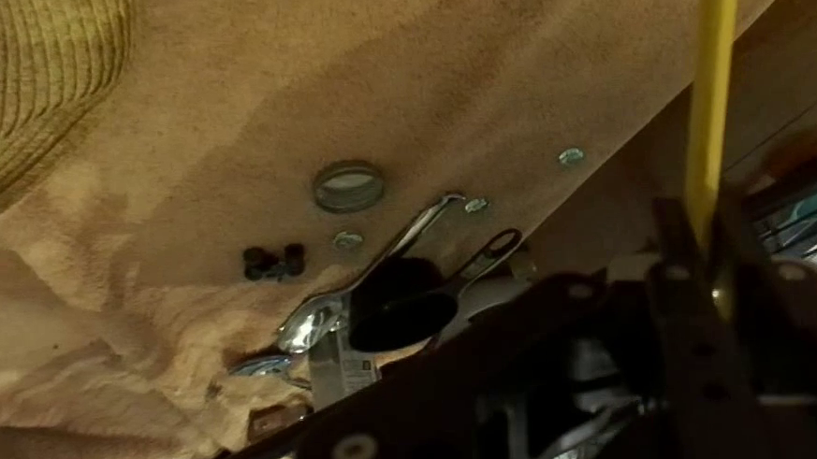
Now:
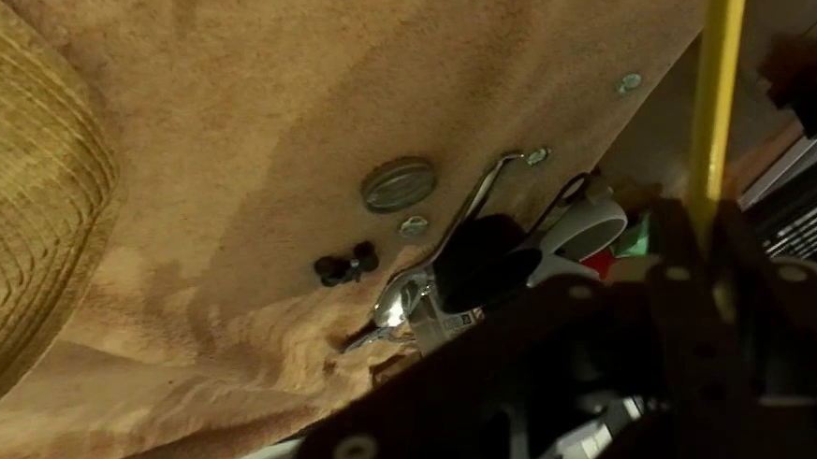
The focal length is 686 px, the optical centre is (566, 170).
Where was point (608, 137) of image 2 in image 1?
[543, 210]
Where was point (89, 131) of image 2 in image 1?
[129, 14]
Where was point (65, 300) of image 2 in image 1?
[24, 182]
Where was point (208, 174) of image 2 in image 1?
[192, 112]
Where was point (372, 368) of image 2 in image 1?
[253, 412]
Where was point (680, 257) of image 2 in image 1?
on the gripper
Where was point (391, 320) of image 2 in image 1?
[295, 344]
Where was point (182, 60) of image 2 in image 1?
out of view
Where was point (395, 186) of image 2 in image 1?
[345, 189]
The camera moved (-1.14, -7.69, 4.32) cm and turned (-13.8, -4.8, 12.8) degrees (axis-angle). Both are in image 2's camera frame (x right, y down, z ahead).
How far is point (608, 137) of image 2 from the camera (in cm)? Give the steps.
Match in image 1: (543, 210)
Lens distortion: small
Without the rotation = (543, 210) rotated by (13.8, 4.8, -12.8) degrees = (591, 42)
Parallax in y = 42 − 137 = -95 px
Pixels from centre = 42 − 170 = -128 px
Depth = (focal length × move down − pixels from centre × move ahead) ÷ parallax = (686 × (-7.69) − (-128) × 4.32) ÷ (-95) = (-5275.34 − (-552.96)) ÷ (-95) = -4722.38 ÷ (-95) = 49.7 cm
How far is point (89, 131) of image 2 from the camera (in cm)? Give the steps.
Match in image 1: (129, 14)
Lens distortion: small
Without the rotation = (129, 14) rotated by (13.8, 4.8, -12.8) degrees = (137, -58)
Parallax in y = -58 − 131 = -189 px
Pixels from centre = -58 − 170 = -228 px
Depth = (focal length × move down − pixels from centre × move ahead) ÷ parallax = (686 × (-7.69) − (-228) × 4.32) ÷ (-189) = (-5275.34 − (-984.96)) ÷ (-189) = -4290.38 ÷ (-189) = 22.7 cm
